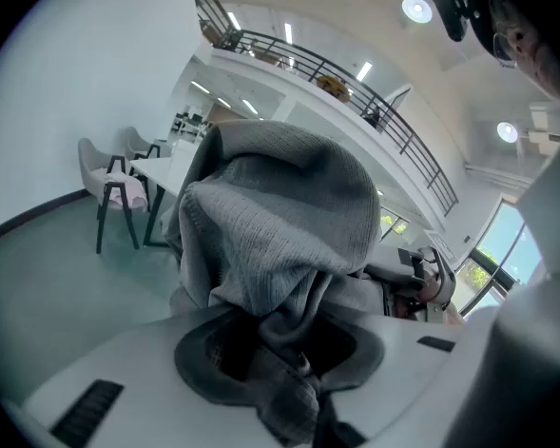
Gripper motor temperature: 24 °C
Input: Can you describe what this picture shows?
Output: A grey knitted cloth is bunched up in front of the camera in a bright, high-ceilinged room with chairs, a white table and a railed upper level.
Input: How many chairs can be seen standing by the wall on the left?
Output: There are two chairs.
Input: Any idea how far point <378, 151> is from the table seen at <169, 172>? No need to be exact.
Output: 3.6 m
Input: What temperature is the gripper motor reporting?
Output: 24 °C
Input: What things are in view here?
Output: Grey knitted cloth, chairs, white table, black railing, ceiling lights, windows, dark gripper
